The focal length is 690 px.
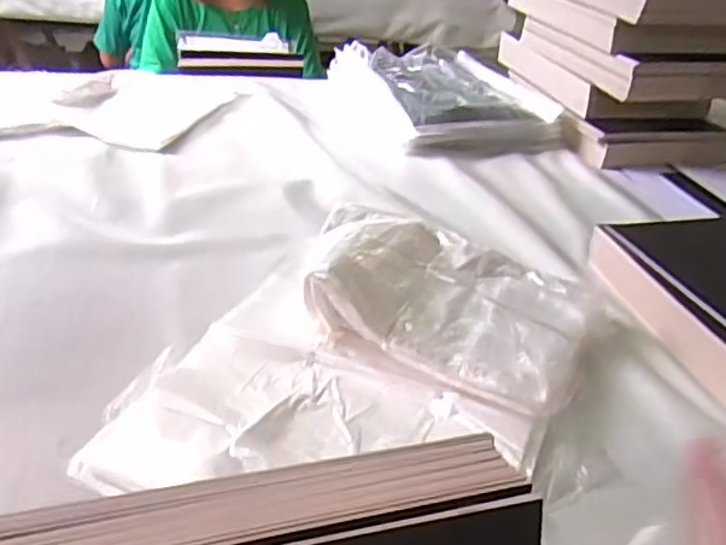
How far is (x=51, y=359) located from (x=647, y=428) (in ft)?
1.764

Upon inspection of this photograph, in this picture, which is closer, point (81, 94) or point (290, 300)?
point (290, 300)

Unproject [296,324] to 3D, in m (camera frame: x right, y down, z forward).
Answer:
(-0.067, 0.053, 0.698)

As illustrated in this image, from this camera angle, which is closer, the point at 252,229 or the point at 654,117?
the point at 252,229

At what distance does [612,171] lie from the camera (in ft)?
3.654

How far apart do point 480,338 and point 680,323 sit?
0.705 ft

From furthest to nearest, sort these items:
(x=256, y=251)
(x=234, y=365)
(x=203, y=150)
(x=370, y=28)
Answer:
(x=370, y=28) > (x=203, y=150) > (x=256, y=251) > (x=234, y=365)

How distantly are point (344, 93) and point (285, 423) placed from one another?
0.792 m

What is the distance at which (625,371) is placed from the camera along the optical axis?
0.673m

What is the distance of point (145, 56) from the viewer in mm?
1616

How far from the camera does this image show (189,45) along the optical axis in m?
1.558

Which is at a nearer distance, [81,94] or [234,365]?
[234,365]

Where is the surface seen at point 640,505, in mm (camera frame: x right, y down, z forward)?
(220, 185, 550)

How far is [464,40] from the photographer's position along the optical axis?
2.496m

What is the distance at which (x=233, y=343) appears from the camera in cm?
66.7

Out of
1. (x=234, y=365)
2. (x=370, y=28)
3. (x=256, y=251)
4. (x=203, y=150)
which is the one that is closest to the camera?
(x=234, y=365)

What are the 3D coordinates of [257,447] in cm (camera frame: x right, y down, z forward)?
(-8.3, 13.7, 54.3)

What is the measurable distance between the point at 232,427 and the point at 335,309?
5.98 inches

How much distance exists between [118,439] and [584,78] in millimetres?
943

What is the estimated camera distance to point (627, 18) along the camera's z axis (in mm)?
1036

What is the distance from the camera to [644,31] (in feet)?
3.782

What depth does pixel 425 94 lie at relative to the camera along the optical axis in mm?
1195

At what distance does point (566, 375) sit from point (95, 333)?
449mm
